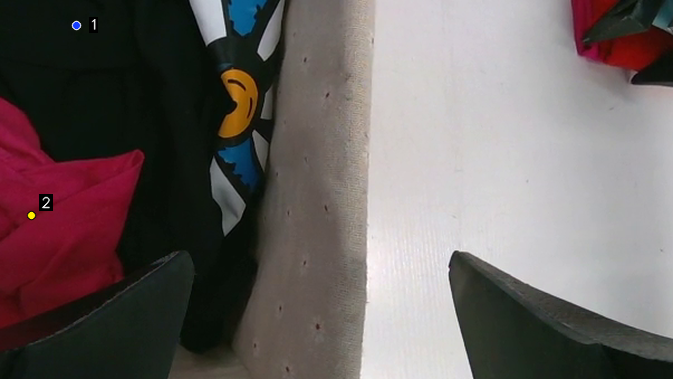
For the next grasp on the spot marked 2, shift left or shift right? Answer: Should be left.
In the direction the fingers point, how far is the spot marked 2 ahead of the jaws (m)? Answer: That'd be 0.058 metres.
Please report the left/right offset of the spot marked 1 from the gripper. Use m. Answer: 0.129 metres left, approximately.
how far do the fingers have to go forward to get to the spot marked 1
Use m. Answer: Approx. 0.138 metres.
